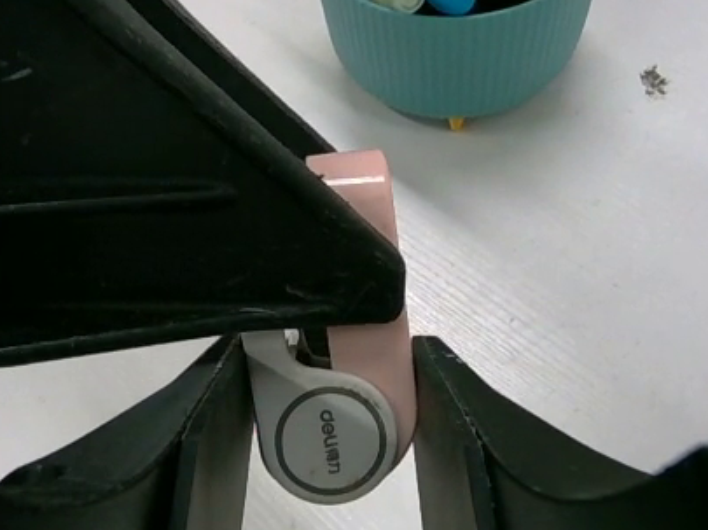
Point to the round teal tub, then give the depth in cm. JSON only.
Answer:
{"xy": [478, 44], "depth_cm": 32.1}

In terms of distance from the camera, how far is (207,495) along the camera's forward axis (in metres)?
0.096

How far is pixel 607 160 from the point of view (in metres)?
0.374

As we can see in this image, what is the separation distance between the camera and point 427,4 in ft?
1.019

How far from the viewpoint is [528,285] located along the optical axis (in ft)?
1.138

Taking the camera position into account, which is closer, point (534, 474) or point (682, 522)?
point (682, 522)

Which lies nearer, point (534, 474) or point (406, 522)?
point (534, 474)

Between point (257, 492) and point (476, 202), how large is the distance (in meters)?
0.185

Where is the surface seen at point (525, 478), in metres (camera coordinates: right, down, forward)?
(0.018, 0.022, 0.072)

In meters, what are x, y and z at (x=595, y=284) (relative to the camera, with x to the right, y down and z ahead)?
(0.119, 0.009, 0.344)

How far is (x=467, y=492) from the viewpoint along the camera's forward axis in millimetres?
84

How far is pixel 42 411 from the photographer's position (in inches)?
13.54

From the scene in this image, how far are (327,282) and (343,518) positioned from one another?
0.218 m

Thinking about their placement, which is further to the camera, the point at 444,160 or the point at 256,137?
the point at 444,160

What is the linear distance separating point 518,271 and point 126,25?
11.08 inches

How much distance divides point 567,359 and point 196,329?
0.249 meters

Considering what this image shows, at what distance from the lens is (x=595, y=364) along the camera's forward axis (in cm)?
32.6

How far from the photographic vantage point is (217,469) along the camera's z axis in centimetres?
10.3
